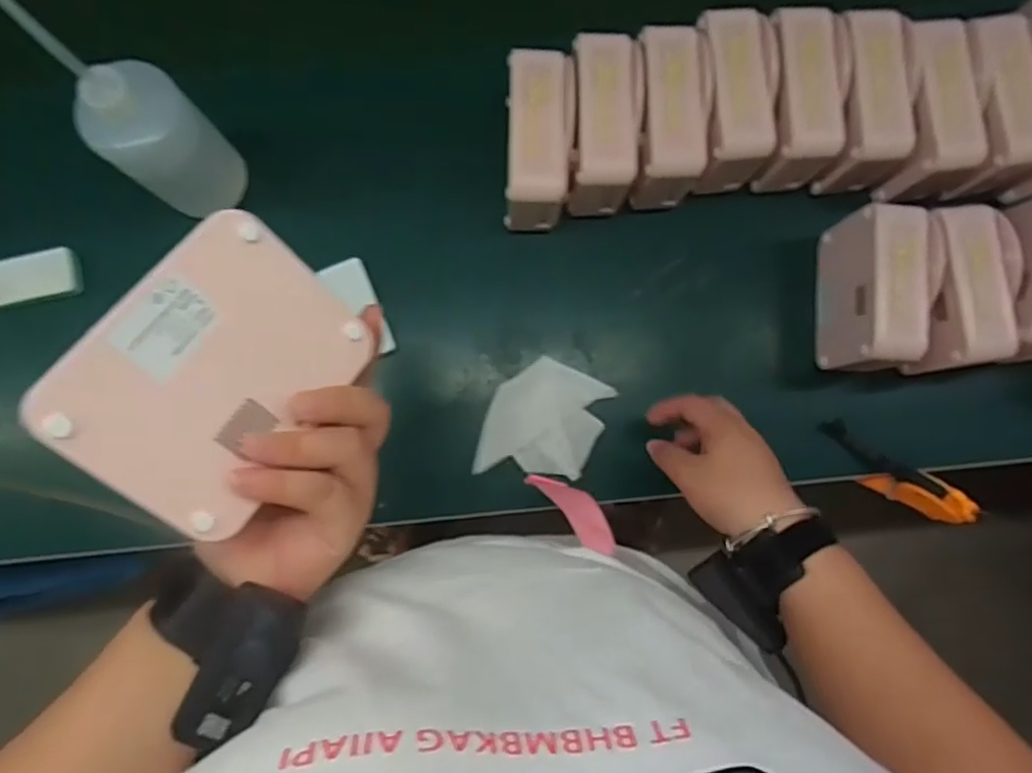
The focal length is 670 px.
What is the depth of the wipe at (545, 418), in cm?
60.2
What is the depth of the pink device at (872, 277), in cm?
57.1
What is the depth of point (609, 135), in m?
0.543
